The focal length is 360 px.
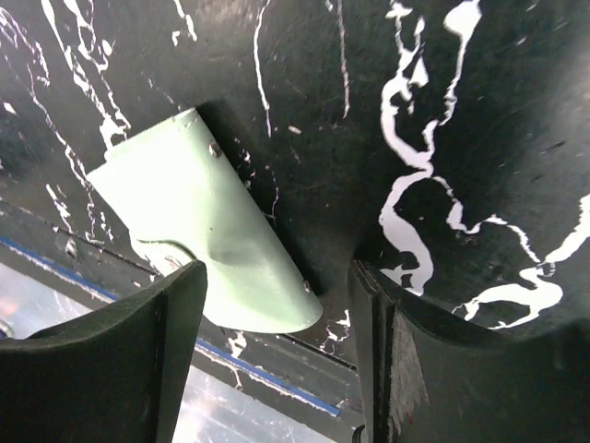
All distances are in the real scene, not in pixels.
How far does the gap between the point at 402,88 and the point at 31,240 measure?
13.44 inches

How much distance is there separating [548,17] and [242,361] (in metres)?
0.27

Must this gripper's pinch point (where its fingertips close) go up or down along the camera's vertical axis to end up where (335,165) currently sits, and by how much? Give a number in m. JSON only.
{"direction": "up", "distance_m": 0.037}

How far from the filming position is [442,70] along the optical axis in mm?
92

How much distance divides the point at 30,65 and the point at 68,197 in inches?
3.52

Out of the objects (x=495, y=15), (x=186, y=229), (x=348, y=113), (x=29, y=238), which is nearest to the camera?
(x=495, y=15)

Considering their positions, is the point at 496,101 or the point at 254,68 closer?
the point at 496,101

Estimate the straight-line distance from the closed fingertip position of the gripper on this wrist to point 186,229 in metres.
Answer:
0.04

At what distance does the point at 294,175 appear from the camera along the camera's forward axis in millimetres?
135

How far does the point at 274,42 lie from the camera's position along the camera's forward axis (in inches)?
4.18

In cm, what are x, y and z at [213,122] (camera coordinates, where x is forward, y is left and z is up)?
(13.6, 3.1, 3.8)

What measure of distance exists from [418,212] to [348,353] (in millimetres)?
107

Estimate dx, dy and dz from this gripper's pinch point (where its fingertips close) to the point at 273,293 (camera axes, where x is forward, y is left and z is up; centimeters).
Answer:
(1.0, 0.2, -1.3)

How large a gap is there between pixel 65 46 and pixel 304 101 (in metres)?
0.10

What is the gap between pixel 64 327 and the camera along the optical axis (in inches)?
3.07

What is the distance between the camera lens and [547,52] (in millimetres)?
80

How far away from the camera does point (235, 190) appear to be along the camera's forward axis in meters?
0.14

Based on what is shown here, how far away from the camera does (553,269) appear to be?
0.370ft

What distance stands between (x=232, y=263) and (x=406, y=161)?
0.08 meters

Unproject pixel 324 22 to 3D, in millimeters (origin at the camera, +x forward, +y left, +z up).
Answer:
(97, -8, 54)

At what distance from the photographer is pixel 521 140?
94 millimetres

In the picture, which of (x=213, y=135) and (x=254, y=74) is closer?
(x=254, y=74)

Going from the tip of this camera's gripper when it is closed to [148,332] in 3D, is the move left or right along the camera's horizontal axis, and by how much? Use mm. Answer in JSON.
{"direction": "left", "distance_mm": 27}

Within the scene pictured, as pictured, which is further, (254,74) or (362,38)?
(254,74)

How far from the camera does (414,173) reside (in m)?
0.11

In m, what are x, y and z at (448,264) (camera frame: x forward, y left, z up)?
(0.130, -0.055, -0.014)

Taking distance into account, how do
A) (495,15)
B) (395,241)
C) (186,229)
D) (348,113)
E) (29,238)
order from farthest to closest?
(29,238)
(186,229)
(395,241)
(348,113)
(495,15)
